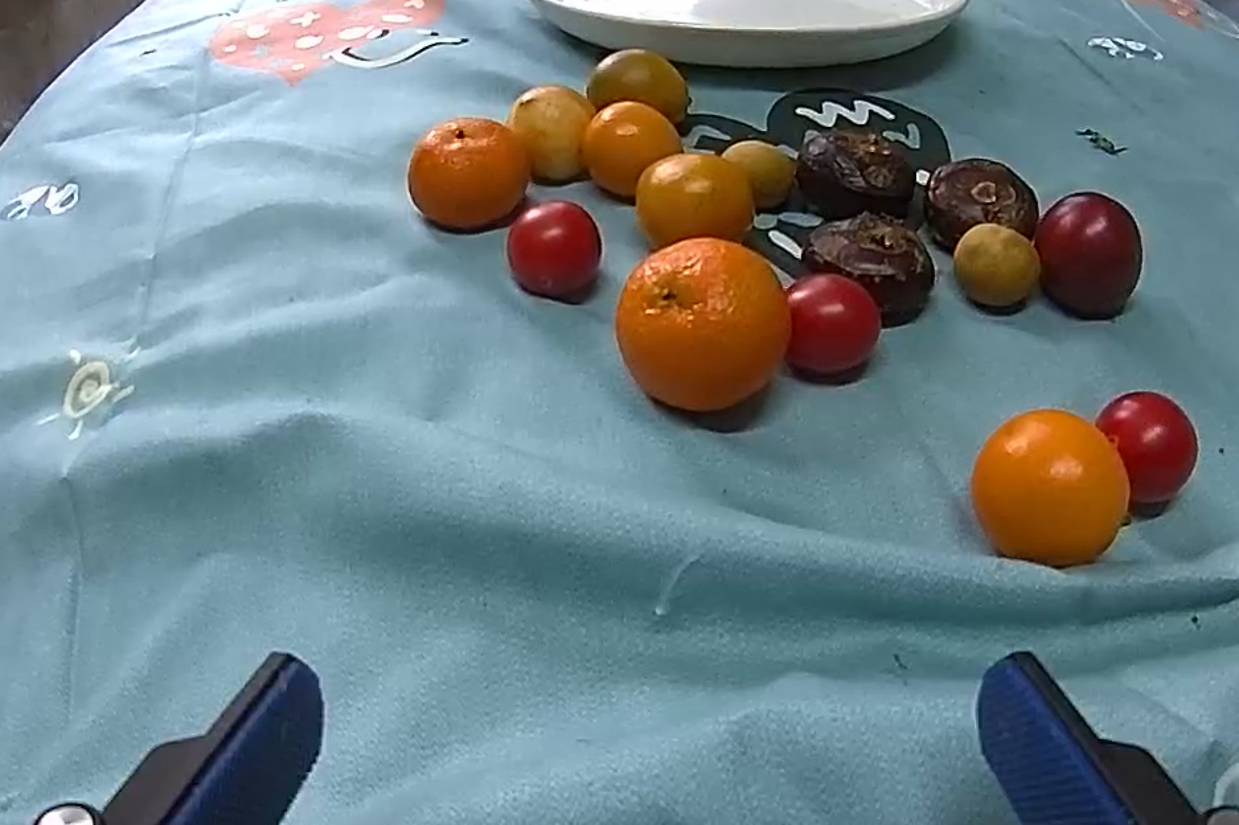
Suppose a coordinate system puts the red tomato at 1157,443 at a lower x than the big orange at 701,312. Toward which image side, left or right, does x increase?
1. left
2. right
1.
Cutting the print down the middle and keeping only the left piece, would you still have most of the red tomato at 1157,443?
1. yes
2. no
2.
